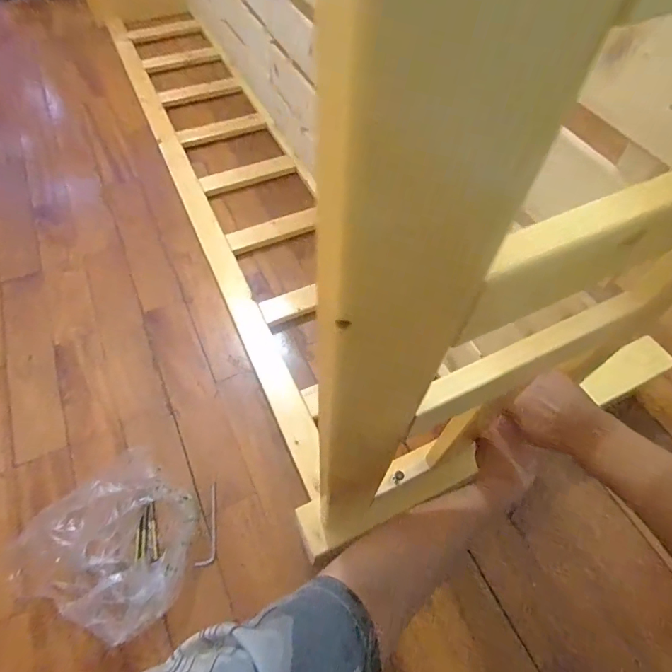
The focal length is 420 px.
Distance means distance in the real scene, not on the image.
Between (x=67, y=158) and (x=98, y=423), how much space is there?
798mm

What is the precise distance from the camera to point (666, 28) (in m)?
0.304

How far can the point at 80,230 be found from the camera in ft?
3.190

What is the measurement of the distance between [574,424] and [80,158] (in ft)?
4.240

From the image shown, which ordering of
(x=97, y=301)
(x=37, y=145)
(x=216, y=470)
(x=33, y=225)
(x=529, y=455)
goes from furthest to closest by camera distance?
(x=37, y=145)
(x=33, y=225)
(x=97, y=301)
(x=216, y=470)
(x=529, y=455)

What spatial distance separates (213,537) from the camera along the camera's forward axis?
0.663 m

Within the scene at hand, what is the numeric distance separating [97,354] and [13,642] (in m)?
0.455

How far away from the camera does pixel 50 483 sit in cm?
68.6

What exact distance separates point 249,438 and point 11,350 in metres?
0.512

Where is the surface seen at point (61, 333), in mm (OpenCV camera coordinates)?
(-550, -5, 834)

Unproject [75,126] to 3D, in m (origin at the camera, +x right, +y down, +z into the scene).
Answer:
(-0.759, -0.608, 1.208)

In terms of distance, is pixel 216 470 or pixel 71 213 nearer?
pixel 216 470

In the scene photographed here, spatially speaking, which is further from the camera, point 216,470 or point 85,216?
point 85,216

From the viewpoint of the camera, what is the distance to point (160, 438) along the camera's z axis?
0.722 metres

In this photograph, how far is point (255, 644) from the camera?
0.792ft

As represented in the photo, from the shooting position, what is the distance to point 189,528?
62.1 cm

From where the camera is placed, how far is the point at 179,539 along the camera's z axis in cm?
61.4

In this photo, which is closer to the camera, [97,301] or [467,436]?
[467,436]

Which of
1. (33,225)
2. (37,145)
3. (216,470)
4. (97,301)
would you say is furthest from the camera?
(37,145)

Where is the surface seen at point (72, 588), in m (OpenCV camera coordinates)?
(-0.374, 0.358, 0.593)

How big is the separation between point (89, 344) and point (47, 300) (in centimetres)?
15.9

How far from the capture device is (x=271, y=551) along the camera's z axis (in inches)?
25.97

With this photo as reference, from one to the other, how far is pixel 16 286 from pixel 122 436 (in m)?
0.445
